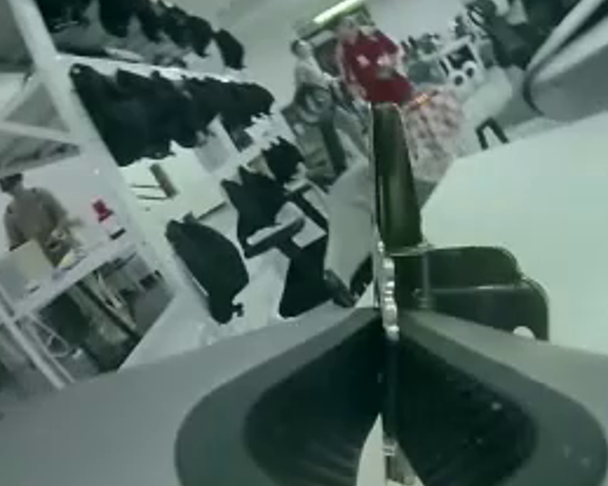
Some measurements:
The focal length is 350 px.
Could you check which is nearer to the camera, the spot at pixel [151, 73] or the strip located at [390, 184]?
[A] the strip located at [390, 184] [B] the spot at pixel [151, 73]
A
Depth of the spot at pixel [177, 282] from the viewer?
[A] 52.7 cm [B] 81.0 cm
B
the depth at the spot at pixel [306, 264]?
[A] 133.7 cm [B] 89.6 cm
A
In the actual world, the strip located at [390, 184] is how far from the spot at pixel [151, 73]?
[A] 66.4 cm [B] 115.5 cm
B
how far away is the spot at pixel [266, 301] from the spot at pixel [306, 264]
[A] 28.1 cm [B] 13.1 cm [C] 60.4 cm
A
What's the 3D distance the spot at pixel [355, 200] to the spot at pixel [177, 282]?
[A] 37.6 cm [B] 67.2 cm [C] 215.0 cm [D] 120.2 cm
B
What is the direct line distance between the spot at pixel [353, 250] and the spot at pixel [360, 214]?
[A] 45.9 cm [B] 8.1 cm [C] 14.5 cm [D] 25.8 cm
C
